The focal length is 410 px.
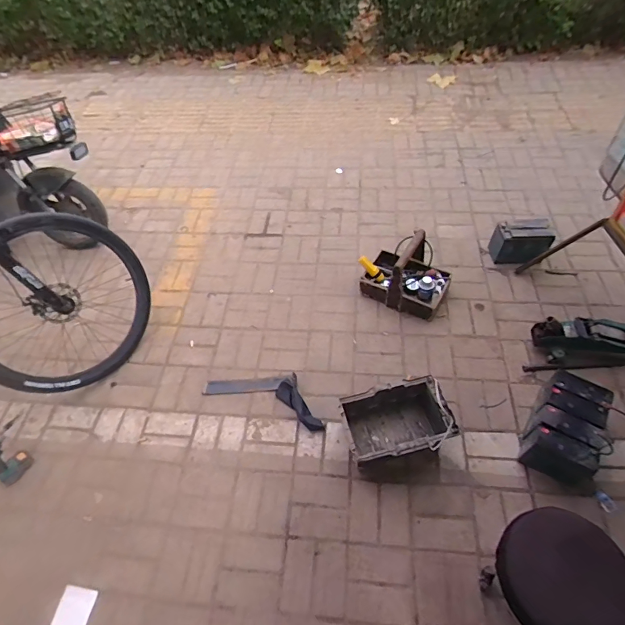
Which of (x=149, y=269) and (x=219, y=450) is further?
(x=149, y=269)

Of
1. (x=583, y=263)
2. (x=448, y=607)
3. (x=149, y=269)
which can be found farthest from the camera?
(x=149, y=269)

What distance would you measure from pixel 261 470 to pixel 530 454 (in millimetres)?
887

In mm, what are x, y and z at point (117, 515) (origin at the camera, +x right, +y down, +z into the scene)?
(-644, 668, 1348)

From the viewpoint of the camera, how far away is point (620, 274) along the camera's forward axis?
1.758m

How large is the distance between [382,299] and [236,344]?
2.131 ft

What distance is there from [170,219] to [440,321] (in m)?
1.478

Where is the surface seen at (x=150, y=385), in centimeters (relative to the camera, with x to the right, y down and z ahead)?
(-64.2, 28.9, 161.7)

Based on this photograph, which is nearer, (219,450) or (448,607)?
(448,607)

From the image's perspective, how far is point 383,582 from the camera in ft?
3.938

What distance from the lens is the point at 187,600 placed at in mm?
1208

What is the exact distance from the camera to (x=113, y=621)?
1.174 meters

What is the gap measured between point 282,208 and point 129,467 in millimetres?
1412

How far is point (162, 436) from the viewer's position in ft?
4.933

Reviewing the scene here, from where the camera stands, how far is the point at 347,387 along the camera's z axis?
5.185 feet

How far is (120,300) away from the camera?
71.42 inches

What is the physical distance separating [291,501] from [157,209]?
1.657 m

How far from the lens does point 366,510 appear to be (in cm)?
132.3

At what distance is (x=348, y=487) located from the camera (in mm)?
1366

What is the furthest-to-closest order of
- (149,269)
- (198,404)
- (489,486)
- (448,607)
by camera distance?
(149,269) → (198,404) → (489,486) → (448,607)

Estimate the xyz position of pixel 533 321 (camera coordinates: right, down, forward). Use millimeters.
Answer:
(886, 38, 1640)

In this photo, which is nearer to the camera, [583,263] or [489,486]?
[489,486]

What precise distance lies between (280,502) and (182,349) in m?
0.737
